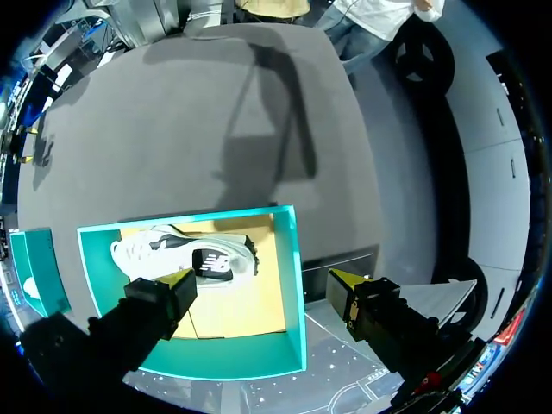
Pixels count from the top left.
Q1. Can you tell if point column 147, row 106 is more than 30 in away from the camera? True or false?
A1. False

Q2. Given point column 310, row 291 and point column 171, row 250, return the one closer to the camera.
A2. Point column 171, row 250

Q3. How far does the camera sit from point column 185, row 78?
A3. 13.6 in

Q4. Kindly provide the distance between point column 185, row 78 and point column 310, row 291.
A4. 23.8 in

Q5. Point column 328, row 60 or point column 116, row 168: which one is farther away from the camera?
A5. Point column 328, row 60

